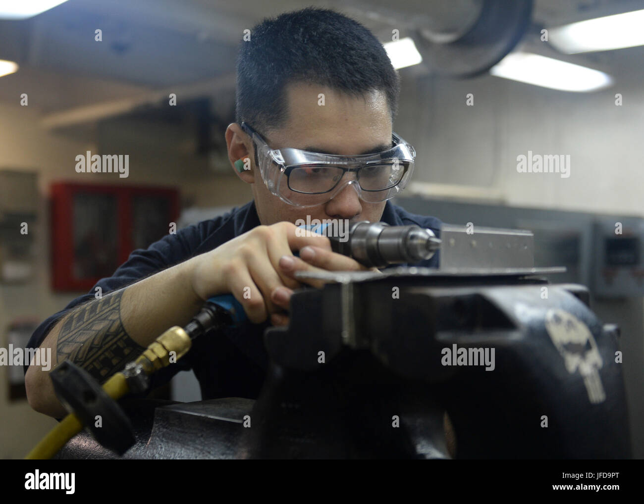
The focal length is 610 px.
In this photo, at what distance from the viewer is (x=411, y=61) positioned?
341cm

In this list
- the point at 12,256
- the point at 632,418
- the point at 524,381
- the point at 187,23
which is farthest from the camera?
the point at 12,256

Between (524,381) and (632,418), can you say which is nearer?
(524,381)

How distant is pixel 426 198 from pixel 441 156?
254cm

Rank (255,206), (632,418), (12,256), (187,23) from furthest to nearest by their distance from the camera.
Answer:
(12,256), (187,23), (632,418), (255,206)

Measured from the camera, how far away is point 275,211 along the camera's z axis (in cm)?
129

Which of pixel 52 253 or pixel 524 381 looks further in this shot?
pixel 52 253

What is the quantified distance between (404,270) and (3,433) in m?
4.76

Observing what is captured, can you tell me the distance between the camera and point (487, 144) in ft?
15.5

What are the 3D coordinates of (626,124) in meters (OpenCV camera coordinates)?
(2.07, -0.87, 4.12)

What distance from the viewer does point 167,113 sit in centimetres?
517

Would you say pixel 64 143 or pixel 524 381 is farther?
pixel 64 143

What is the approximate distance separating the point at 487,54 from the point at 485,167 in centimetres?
225

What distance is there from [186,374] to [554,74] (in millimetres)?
2819

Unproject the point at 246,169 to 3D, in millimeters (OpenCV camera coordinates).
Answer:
(-171, -188, 1370)

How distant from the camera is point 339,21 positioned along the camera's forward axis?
131 cm

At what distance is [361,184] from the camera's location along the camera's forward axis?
1170 millimetres

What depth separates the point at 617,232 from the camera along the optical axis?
317cm

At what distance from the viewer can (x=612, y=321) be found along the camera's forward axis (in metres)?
3.13

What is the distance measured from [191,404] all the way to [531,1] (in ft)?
7.48

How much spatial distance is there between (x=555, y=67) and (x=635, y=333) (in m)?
1.57

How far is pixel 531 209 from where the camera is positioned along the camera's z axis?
293 cm

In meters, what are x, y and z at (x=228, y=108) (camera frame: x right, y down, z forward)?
(-0.76, -1.17, 4.93)
